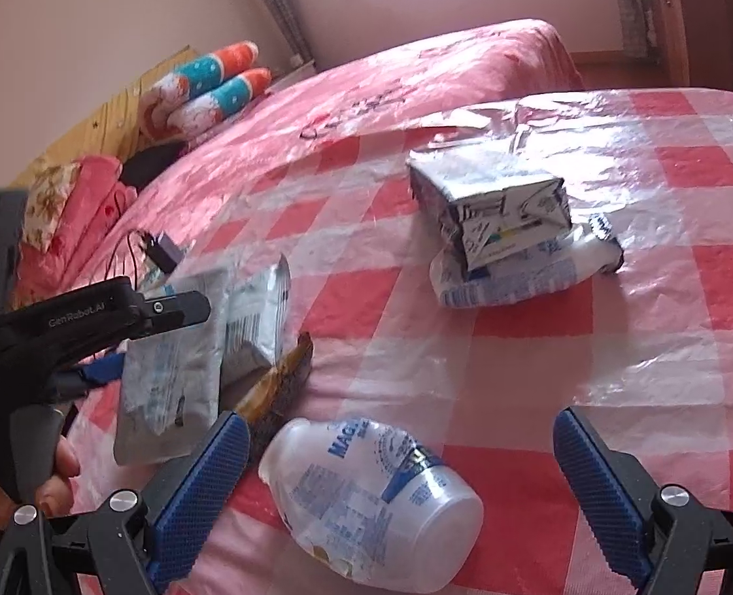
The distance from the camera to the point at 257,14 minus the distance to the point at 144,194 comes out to 88 centimeters.
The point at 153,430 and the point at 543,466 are 20 centimeters apart.
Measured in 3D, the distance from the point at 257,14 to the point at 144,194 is 194 centimeters.
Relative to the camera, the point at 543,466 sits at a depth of 13 centimeters.
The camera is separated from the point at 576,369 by 15 centimeters.
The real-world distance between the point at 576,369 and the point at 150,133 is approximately 241 centimeters.
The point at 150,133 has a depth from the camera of 192 centimeters.
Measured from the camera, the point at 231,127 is 177 centimeters away.
